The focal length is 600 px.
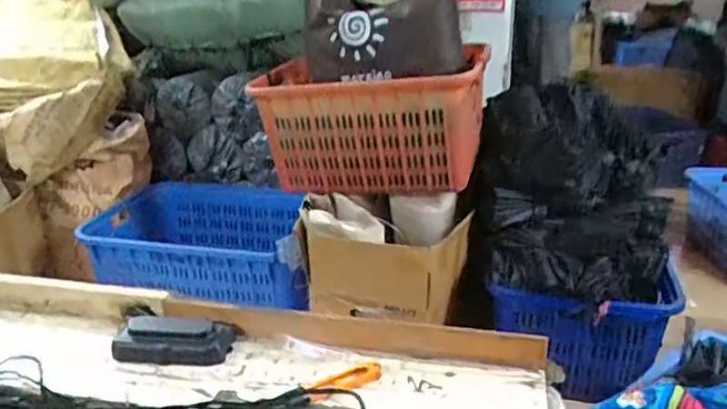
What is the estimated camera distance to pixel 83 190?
1.82m

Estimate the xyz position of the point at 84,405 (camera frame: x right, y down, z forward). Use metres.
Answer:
(-0.235, 0.170, 0.506)

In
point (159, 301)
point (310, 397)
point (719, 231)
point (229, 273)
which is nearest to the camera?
point (310, 397)

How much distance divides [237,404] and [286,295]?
977 mm

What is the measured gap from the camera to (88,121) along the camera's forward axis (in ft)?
5.70

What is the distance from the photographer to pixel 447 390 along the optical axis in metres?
0.52

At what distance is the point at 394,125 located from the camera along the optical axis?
1.41 metres

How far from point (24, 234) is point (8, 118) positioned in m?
0.32

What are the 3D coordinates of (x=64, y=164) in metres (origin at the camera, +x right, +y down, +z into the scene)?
(-0.884, -0.117, 1.778)

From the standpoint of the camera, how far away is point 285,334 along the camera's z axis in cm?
57.4

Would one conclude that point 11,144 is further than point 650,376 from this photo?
Yes

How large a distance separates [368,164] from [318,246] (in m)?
0.23

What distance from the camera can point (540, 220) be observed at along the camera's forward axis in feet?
4.76

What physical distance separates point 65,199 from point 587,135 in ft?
5.01

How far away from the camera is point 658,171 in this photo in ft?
7.42

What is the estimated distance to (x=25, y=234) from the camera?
1.60 metres

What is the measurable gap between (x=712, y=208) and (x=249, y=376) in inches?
83.16

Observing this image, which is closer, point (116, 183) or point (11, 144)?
point (11, 144)

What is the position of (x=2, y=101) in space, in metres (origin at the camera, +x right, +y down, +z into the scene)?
(-1.024, -0.292, 1.703)

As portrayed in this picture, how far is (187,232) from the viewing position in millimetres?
1920

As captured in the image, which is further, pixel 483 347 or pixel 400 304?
pixel 400 304

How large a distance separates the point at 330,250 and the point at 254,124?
618 mm

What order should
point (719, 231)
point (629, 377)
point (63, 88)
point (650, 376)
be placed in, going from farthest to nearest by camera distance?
1. point (719, 231)
2. point (63, 88)
3. point (629, 377)
4. point (650, 376)
